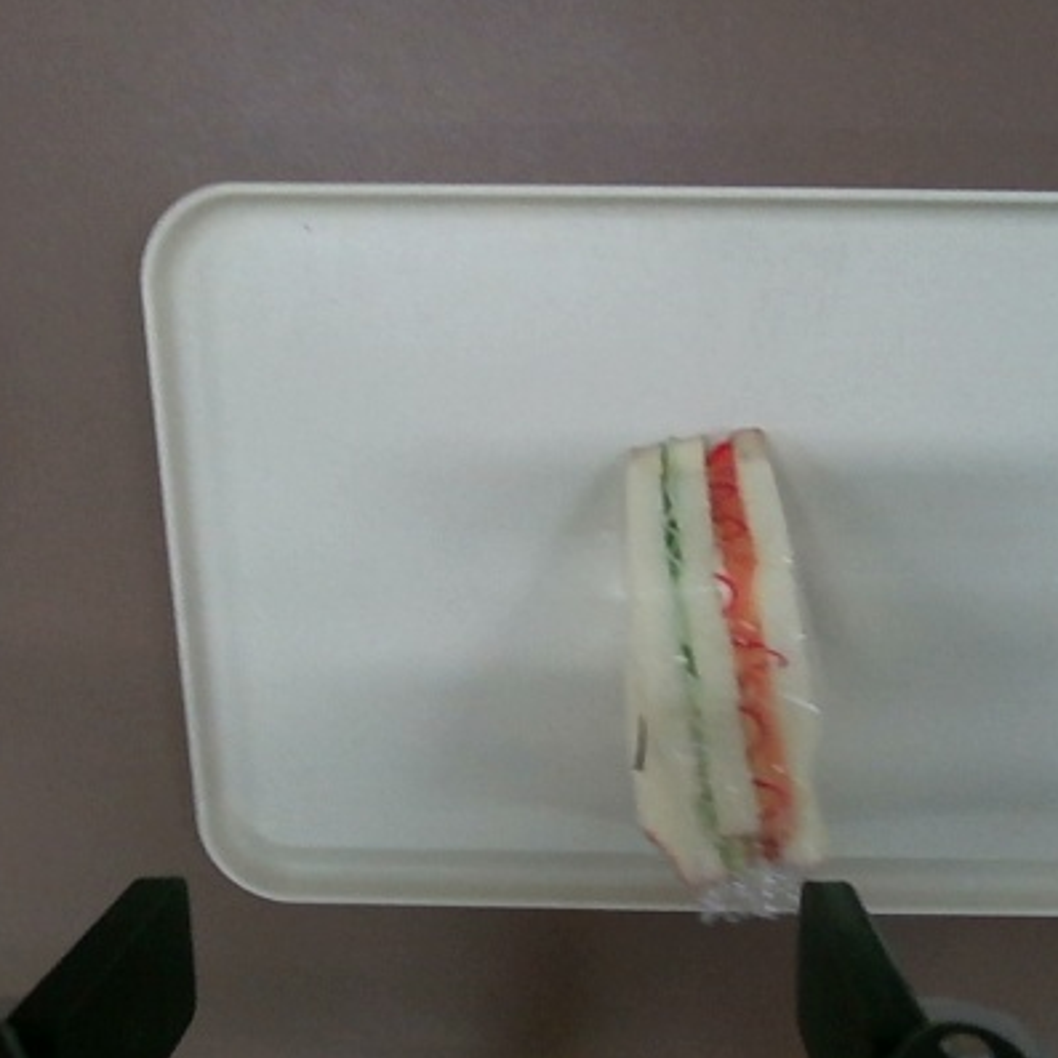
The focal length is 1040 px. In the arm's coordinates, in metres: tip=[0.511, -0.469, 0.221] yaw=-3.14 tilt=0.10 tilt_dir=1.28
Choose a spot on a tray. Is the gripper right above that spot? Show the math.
Tray: pixel (385, 441)
Spot straight below the gripper: (559, 555)
Offset right in the image ≈ -0.061 m
Offset up in the image ≈ 0.041 m
Image right, in the arm's axes = (cos(yaw), sin(yaw)) = (cos(-3.14), sin(-3.14)) = (-1.000, -0.002)
Image up, in the arm's axes = (-sin(yaw), cos(yaw)) = (0.002, -1.000)
Move = offset right × image right + offset up × image up = -0.061 × (-1.000, -0.002) + 0.041 × (0.002, -1.000) = (0.061, -0.041) m
Goal = tip + move = (0.511, -0.469) + (0.061, -0.041) = (0.572, -0.510) m
Length of the move = √(0.061² + (-0.041)²) = 0.073 m
Lined up (within 0.02 m)? 0.073 ≥ 0.02, so no
